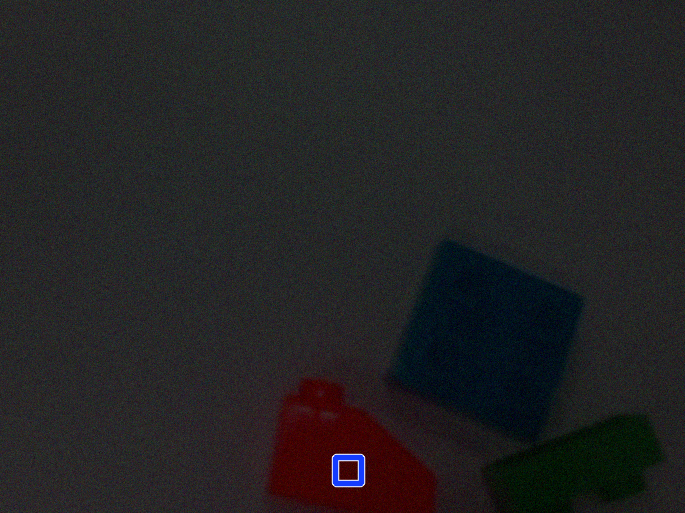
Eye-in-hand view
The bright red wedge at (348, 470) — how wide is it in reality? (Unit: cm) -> 1.8 cm.
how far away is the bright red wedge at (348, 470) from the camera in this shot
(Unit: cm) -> 20.2 cm.
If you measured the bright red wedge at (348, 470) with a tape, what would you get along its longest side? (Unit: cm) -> 2.9 cm.
